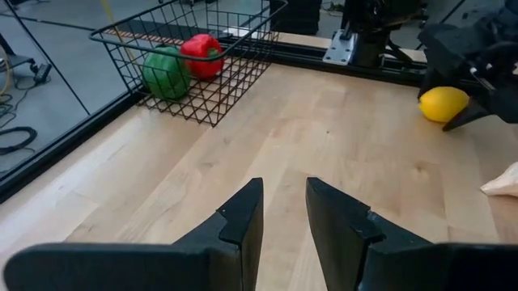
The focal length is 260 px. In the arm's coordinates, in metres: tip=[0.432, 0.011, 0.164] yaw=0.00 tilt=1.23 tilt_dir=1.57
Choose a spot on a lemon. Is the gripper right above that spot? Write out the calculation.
Lemon: at (443, 101)
Where the gripper would land: below the picture
Offset right in the picture ~ 0.253 m
Offset up in the picture ~ 0.262 m
Picture right, in the arm's axes = (cos(yaw), sin(yaw)) = (cos(0.00), sin(0.00)) = (1.000, 0.000)
Picture up, in the arm's axes = (-sin(yaw), cos(yaw)) = (0.000, 1.000)
Move = offset right * picture right + offset up * picture up = 0.253 * (1.000, 0.000) + 0.262 * (0.000, 1.000) = (0.253, 0.262) m
Target = tip + move = (0.432, 0.011) + (0.253, 0.262) = (0.685, 0.273) m
Length of the move = sqrt(0.253**2 + 0.262**2) = 0.364 m
Lined up (within 0.02 m)? 0.364 >= 0.02, so no
